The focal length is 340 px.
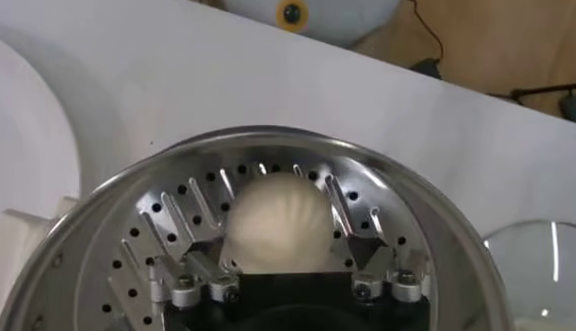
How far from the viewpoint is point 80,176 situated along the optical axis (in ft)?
1.160

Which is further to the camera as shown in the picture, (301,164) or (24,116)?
(24,116)

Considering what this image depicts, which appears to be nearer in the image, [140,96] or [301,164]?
[301,164]

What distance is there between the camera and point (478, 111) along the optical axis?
0.419 meters

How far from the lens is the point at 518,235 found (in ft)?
1.437

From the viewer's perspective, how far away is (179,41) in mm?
371

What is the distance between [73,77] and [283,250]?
0.304 metres

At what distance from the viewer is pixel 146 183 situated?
254 millimetres

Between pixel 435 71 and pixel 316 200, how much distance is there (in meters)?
1.106

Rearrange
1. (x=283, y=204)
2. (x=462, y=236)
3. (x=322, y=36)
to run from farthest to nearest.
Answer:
(x=322, y=36) → (x=283, y=204) → (x=462, y=236)

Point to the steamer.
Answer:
[440, 233]

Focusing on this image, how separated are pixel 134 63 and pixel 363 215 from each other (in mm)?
290

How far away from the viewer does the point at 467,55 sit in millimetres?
1218

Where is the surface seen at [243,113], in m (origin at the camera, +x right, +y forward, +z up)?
(-0.051, 0.389, 0.060)

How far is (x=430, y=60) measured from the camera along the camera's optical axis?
3.820 feet

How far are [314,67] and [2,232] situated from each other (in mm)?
318

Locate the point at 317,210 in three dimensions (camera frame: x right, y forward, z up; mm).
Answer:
(21, 248, -33)

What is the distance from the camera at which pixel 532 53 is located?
124.7 cm
